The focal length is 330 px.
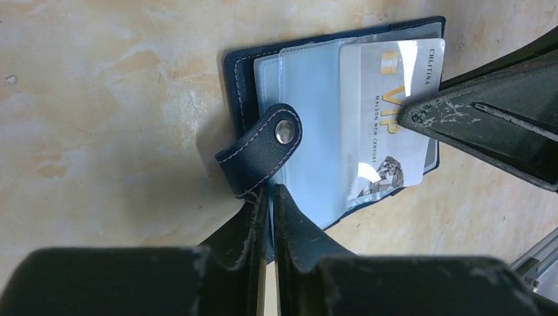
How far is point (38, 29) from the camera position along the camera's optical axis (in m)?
0.091

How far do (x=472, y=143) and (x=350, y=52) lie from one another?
0.082 meters

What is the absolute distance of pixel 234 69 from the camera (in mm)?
128

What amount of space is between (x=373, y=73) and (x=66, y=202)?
0.144m

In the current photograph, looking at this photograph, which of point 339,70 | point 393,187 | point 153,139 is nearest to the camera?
point 153,139

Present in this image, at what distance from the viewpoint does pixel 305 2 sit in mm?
144

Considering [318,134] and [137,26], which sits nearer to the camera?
[137,26]

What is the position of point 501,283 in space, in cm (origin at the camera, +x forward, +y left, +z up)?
(3.3, -2.2, -1.2)

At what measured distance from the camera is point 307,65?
14.6 cm

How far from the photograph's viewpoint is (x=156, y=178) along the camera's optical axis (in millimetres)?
124

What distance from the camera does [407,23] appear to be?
0.188m

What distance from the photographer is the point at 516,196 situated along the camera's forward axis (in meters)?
0.388

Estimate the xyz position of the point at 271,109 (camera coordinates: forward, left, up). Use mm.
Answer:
(128, 3, 19)

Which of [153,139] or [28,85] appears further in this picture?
[153,139]

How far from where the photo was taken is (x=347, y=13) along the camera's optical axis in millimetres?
160

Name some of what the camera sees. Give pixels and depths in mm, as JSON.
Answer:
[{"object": "card holder", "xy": [237, 82], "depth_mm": 130}, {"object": "pale card", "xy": [389, 113], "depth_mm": 177}]

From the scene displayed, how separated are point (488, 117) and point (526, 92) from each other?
1.9 centimetres

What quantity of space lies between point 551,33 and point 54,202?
22.9 centimetres
